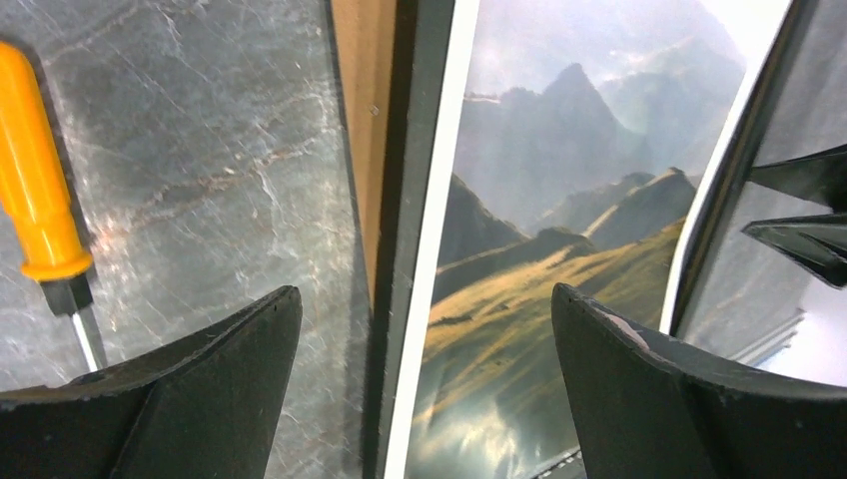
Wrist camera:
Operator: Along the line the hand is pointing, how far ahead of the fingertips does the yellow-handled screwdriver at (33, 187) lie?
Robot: about 2.0 centimeters
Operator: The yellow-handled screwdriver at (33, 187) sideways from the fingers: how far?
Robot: left: 12.4 centimeters
